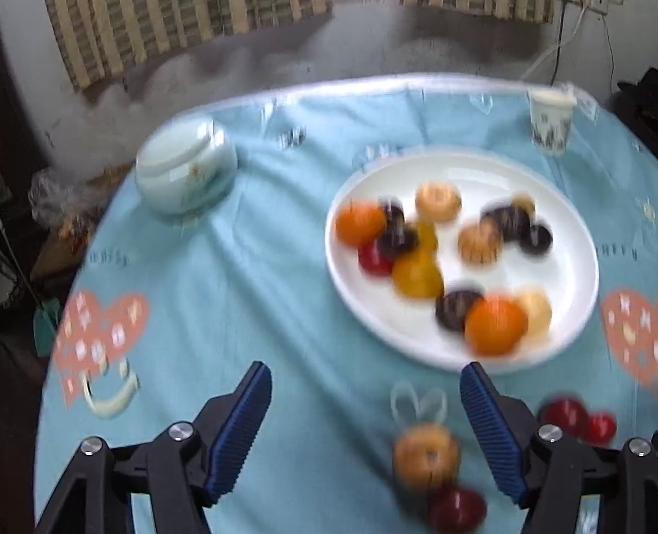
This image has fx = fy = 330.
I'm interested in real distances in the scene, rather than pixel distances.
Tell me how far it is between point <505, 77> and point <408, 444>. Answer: 118.3 centimetres
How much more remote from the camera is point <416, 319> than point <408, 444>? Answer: 7.3 centimetres
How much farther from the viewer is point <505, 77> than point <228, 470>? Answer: 82.1 centimetres
